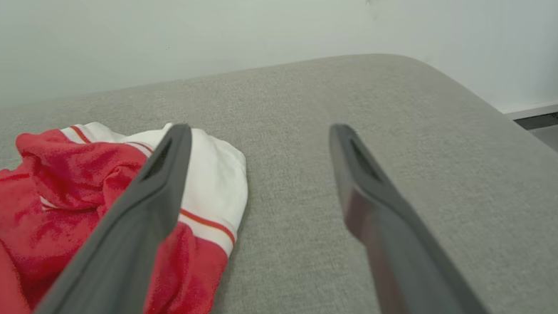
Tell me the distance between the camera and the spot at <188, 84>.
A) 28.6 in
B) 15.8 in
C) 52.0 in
B
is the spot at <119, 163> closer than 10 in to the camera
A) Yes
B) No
A
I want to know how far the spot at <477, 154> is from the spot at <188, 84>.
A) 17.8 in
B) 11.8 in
B
